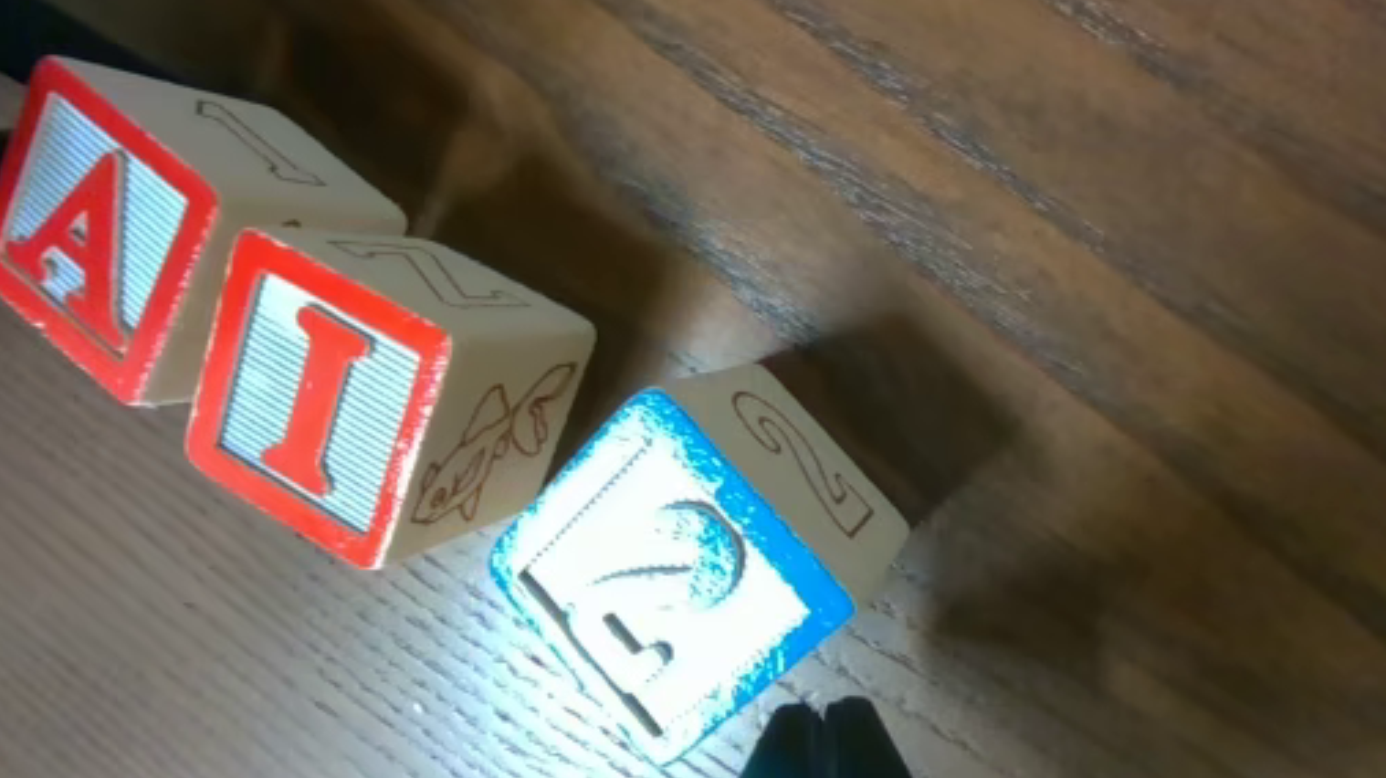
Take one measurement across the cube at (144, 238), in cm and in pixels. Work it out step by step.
Physical span ~ 3.9 cm
Endpoints: (57, 344), (257, 104)
Span in pixels = sqrt((257 - 57)**2 + (344 - 104)**2) = 312 px
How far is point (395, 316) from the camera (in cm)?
9.2
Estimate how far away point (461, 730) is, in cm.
13.6
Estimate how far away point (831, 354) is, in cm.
11.1
